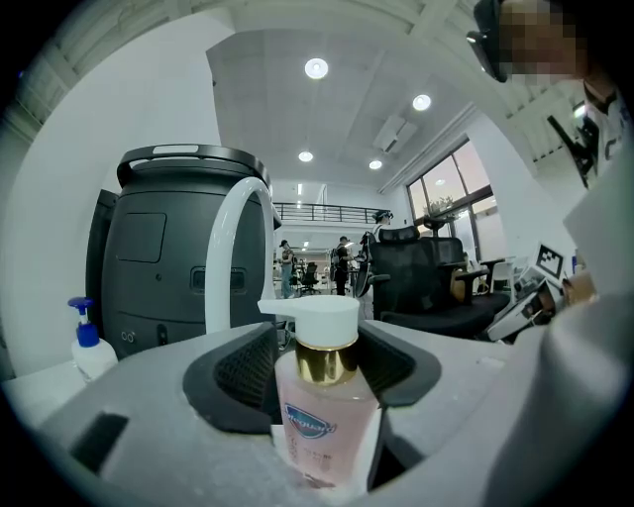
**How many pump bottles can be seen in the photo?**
Two pump bottles

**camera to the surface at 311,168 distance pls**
The depth is 5.84 m.

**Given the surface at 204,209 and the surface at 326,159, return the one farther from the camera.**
I'd go with the surface at 326,159.

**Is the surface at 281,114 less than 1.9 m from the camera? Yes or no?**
No

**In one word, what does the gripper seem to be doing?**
Grasping

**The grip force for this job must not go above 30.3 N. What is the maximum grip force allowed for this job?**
30.3 N

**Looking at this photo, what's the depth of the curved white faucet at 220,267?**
Roughly 0.08 m from the viewpoint.

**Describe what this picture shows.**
A gripper's jaws are around a pink bottle with a white and gold pump top, with a blue-topped bottle, a curved white tube, a large dark case and office chairs in a bright room beyond.

